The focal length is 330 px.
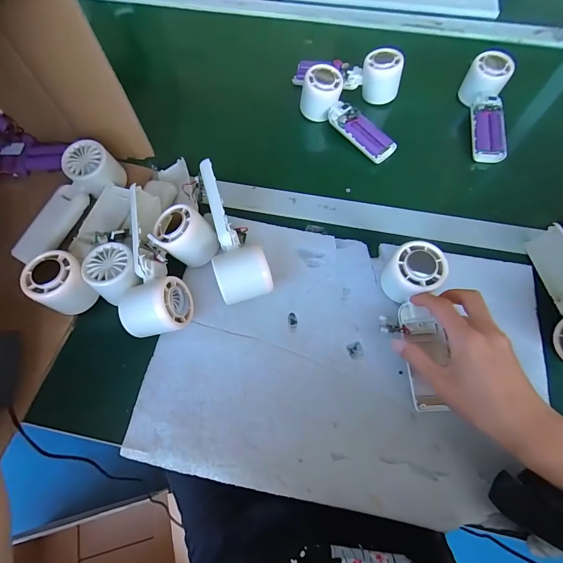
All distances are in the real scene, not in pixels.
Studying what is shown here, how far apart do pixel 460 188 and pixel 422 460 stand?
85.4 cm

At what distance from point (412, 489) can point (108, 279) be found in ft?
1.172

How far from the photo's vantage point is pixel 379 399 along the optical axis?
33.1cm

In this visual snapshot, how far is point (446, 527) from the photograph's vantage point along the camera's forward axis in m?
0.284

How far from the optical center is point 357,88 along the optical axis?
0.519 m

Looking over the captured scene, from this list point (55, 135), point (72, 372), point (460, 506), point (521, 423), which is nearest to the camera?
point (521, 423)

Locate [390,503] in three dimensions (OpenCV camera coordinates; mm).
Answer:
(97, 199, 291)

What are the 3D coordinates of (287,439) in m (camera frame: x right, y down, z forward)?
(0.005, 0.153, 0.315)

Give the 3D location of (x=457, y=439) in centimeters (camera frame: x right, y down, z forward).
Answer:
(16.9, 15.1, 31.2)

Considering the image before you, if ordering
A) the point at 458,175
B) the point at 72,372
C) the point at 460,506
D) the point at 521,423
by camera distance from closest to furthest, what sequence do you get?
the point at 521,423 → the point at 460,506 → the point at 72,372 → the point at 458,175

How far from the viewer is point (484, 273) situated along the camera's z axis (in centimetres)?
38.6

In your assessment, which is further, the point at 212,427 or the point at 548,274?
the point at 548,274

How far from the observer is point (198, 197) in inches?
16.02

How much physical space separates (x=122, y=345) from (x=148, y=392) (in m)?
0.065

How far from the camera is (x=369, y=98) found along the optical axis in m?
0.514

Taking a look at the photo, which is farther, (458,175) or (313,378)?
(458,175)

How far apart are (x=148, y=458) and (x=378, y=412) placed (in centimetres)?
23.0

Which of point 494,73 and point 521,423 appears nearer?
point 521,423

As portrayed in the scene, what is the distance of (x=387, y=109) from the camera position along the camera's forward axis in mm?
524

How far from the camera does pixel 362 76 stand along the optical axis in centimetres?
49.9

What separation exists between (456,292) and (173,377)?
0.296 m

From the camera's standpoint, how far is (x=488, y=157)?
0.460 metres

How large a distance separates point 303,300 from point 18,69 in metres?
0.422
